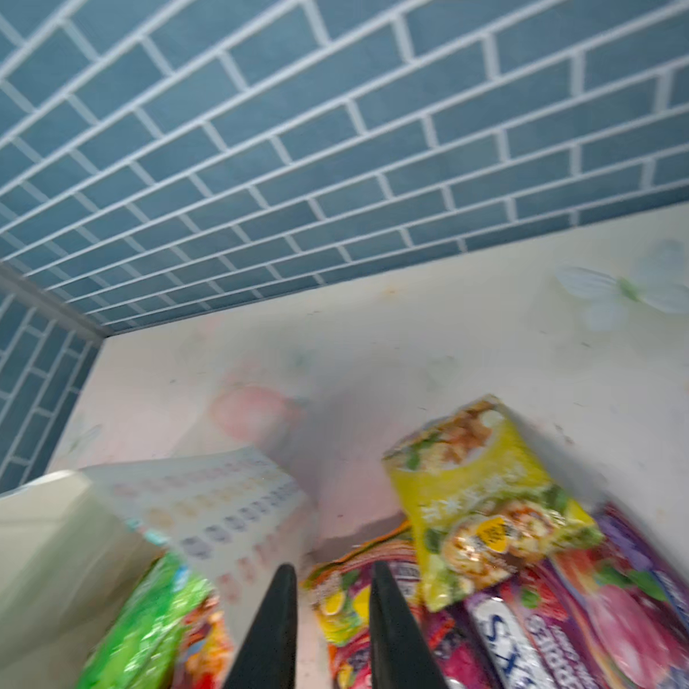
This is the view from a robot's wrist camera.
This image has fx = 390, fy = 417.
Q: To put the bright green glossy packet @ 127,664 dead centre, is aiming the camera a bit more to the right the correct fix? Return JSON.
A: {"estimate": "no"}
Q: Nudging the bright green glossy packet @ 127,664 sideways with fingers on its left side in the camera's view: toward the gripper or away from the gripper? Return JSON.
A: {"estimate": "toward the gripper"}
